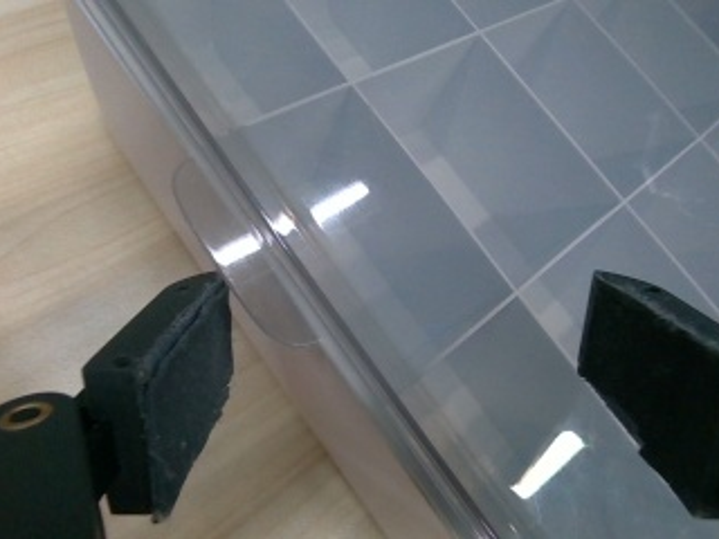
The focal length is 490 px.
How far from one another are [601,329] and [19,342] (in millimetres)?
157

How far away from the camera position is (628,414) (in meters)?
0.09

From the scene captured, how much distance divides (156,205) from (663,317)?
0.16 metres

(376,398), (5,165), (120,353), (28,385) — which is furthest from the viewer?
(5,165)

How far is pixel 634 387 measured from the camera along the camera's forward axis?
0.272 ft

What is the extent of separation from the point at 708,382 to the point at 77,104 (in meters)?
0.20

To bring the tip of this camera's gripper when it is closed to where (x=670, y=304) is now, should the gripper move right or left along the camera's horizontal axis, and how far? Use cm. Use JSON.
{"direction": "right", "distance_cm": 4.1}

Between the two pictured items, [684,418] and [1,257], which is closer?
[684,418]

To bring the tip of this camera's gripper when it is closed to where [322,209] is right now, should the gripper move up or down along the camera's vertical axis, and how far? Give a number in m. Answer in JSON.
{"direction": "up", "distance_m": 0.029}

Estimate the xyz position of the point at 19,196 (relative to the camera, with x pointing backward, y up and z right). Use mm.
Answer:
(-161, 24, -113)

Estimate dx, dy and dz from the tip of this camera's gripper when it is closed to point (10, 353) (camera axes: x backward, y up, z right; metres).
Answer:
(-0.030, -0.017, -0.114)

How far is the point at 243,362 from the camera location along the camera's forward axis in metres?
0.16

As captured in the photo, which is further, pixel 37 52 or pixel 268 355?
pixel 37 52

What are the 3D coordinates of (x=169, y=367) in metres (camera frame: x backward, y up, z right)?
(-0.071, -0.014, -0.028)

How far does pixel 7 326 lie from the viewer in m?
0.15

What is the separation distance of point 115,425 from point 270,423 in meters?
0.10

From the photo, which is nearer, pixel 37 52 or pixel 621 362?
pixel 621 362

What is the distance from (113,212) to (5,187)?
0.111 feet

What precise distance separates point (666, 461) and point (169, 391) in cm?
7.7

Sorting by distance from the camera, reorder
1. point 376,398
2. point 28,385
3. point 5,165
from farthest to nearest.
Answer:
point 5,165, point 28,385, point 376,398

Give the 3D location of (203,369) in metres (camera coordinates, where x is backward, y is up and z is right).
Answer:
(-0.083, -0.017, -0.027)

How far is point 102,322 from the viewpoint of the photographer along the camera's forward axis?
0.15 metres

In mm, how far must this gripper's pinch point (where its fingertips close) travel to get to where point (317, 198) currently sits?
78

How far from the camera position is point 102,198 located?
16.9 cm

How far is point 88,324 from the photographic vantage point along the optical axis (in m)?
0.15

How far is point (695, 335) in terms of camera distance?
0.07 metres

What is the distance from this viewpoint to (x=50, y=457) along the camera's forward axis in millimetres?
56
